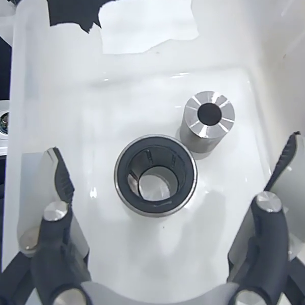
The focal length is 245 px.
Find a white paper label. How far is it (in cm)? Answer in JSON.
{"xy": [148, 24], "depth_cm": 18.2}
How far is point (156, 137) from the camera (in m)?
0.157
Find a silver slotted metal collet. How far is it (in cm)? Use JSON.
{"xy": [209, 122], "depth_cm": 18.3}
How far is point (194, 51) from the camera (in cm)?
21.9
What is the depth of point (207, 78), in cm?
24.4
